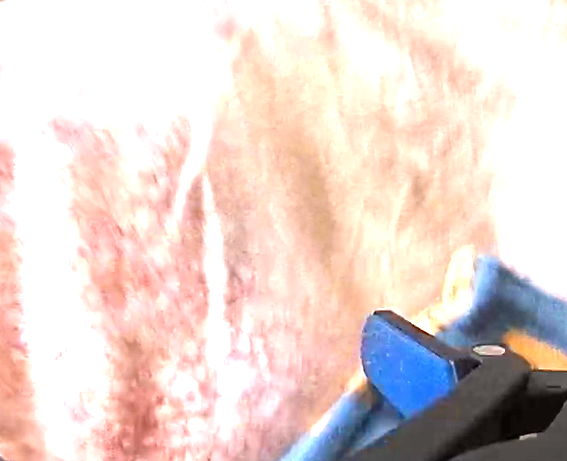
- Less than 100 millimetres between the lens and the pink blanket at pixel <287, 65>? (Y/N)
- N
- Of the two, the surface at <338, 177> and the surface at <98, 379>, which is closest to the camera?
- the surface at <98, 379>
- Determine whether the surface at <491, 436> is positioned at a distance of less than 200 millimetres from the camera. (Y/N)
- Y
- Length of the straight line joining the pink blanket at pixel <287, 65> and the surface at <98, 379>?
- 116 millimetres
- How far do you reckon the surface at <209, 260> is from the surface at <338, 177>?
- 48 millimetres
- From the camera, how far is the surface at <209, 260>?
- 165 millimetres
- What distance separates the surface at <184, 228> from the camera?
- 167 millimetres
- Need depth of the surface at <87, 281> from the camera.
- 159 millimetres
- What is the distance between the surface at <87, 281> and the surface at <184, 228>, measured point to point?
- 32 millimetres
